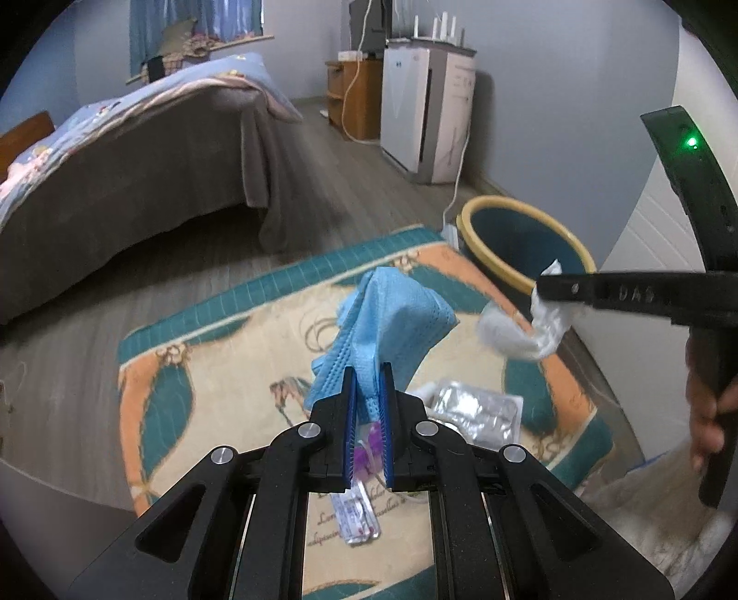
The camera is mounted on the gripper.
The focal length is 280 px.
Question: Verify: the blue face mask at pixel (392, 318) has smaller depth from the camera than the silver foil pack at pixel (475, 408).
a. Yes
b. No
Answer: a

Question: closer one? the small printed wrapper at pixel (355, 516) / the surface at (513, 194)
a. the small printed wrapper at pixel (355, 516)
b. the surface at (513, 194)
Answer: a

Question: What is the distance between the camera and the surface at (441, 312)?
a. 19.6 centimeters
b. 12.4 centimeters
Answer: b

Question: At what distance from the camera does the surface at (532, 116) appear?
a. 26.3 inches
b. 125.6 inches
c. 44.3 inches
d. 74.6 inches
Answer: a

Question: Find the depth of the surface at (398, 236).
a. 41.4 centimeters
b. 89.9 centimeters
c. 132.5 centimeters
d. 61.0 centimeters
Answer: a

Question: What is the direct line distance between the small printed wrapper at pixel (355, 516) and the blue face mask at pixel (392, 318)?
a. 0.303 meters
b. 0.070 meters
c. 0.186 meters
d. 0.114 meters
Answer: c

